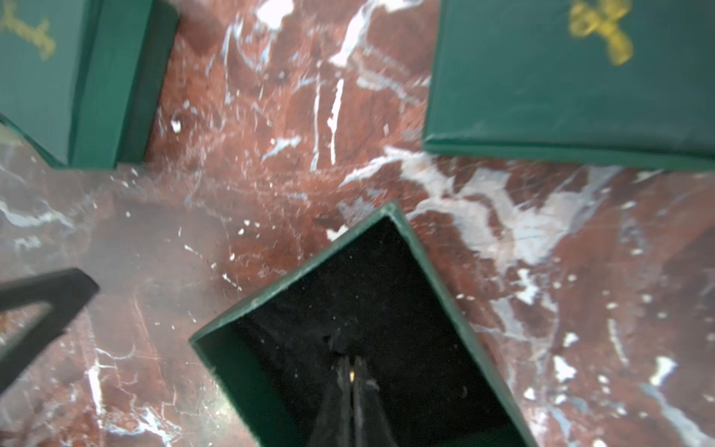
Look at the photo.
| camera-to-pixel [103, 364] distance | 182 mm. |
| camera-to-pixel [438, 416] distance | 111 mm. |
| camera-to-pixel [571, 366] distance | 94 mm. |
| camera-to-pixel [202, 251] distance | 142 mm. |
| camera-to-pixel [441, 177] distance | 101 mm. |
